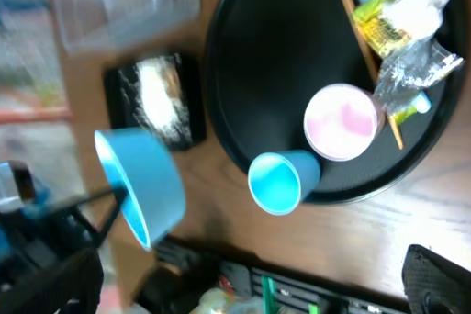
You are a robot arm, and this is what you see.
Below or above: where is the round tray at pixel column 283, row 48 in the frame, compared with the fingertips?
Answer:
above
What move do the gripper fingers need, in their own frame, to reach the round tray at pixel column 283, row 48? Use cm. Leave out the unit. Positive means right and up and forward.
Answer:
(+4.1, +4.3, +37.7)
